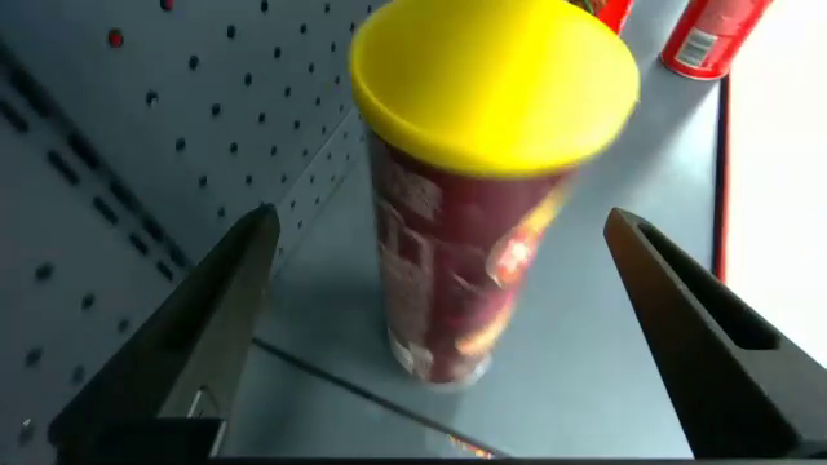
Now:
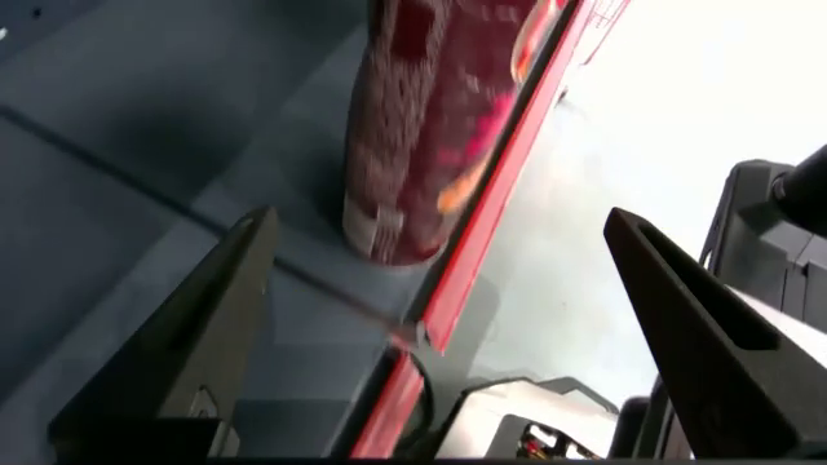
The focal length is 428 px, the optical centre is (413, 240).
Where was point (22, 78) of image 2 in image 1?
[283, 315]
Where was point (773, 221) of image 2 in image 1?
out of view
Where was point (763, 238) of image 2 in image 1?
out of view
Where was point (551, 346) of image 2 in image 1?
hidden
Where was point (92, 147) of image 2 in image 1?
[355, 379]
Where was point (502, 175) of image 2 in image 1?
hidden
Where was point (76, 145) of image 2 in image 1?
[342, 378]
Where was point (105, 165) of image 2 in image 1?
[371, 397]
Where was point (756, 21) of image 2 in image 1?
out of view
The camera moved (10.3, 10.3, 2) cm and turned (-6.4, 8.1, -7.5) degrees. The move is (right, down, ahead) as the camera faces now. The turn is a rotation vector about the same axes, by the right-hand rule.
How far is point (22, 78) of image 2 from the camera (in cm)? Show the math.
Same point in image 1: (283, 315)
Lens distortion: small
With the camera's turn undone = (283, 315) rotated by (6.4, -8.1, 7.5) degrees = (209, 247)
Parallax in x = 209 − 22 = 187 px
Pixels from centre = 209 − 413 = -204 px
Depth = (focal length × move right − pixels from centre × move ahead) / parallax = (428 × 10.3 − (-204) × 2) / 187 = (4408.4 − (-408)) / 187 = 4816.4 / 187 = 25.8 cm
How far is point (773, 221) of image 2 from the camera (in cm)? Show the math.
Same point in image 1: out of view, so can't triangulate
Depth by eye ≈ 44.8 cm
